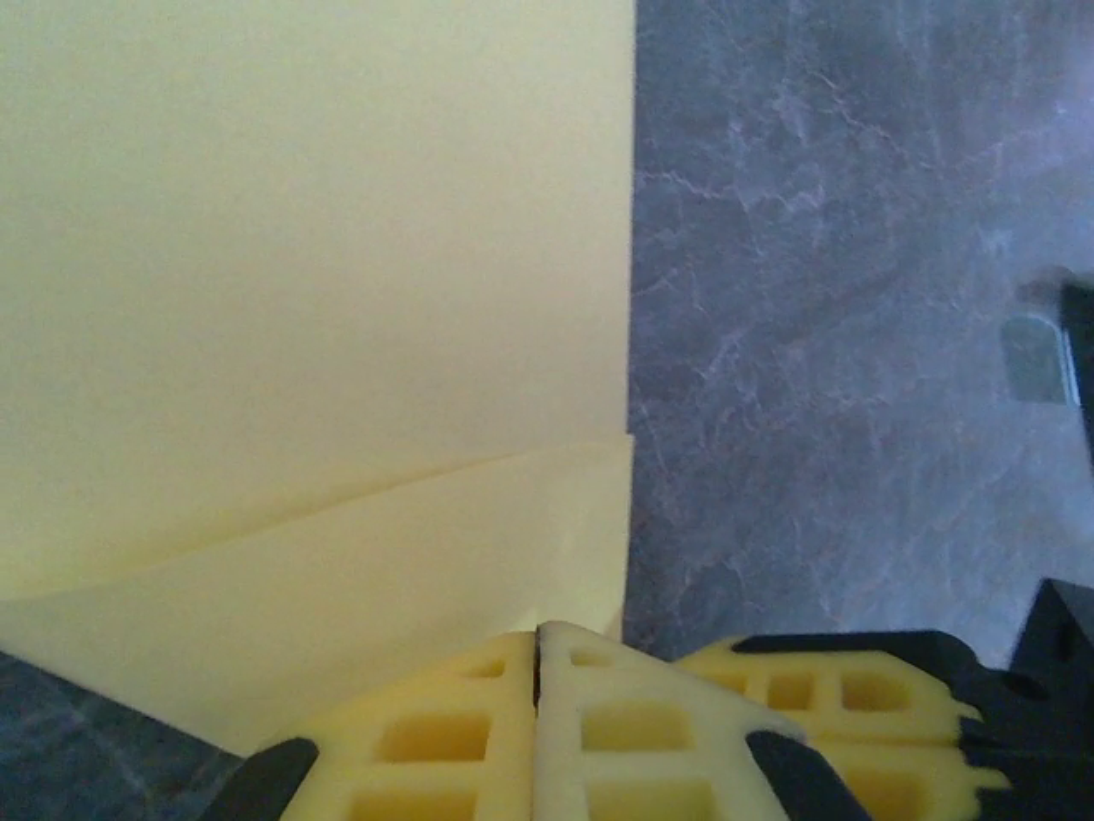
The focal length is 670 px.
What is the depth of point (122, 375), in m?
0.071
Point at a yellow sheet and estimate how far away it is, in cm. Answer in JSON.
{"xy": [317, 238], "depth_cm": 8.3}
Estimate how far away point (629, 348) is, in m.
0.121
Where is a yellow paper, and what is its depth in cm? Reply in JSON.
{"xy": [229, 640], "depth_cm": 8.0}
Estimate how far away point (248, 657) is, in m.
0.082
